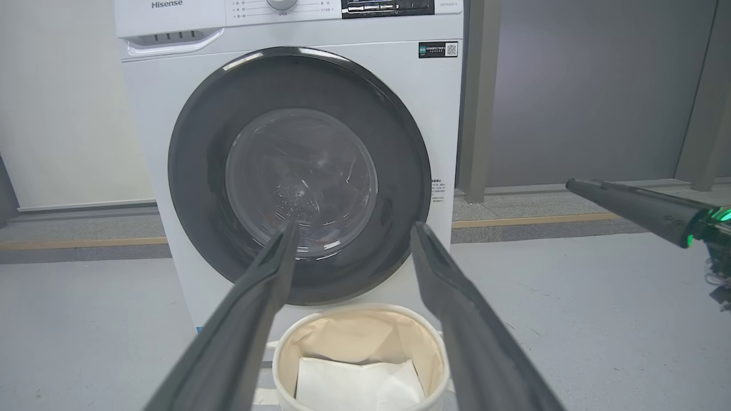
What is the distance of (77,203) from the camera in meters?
1.478

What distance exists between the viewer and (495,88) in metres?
1.406

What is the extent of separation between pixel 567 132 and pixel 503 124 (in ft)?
1.223

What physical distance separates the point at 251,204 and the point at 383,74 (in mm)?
366

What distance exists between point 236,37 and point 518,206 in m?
1.413

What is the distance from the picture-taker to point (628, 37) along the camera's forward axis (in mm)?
1340

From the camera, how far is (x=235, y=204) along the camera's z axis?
1.865 feet

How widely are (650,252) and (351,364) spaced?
131.7cm

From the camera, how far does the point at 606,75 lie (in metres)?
1.406

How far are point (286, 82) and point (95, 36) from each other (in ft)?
4.826

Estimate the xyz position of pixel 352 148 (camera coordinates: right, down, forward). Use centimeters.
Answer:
(-2.5, -9.2, 52.0)

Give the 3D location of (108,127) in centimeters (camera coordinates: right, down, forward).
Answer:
(-130.4, -35.8, 134.6)

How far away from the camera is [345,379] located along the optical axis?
1.861 ft

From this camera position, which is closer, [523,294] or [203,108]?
[203,108]

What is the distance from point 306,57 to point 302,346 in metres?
0.552

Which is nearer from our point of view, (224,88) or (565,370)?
(224,88)

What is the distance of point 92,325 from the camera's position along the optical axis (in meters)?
0.859

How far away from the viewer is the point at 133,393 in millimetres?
631

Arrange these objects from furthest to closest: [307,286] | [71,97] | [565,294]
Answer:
[71,97] > [565,294] > [307,286]

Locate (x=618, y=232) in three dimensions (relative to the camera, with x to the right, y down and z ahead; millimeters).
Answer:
(1187, 162, 1266)

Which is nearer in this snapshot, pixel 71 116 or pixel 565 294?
pixel 565 294

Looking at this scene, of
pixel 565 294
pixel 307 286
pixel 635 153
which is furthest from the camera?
pixel 635 153

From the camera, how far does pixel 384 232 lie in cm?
54.3
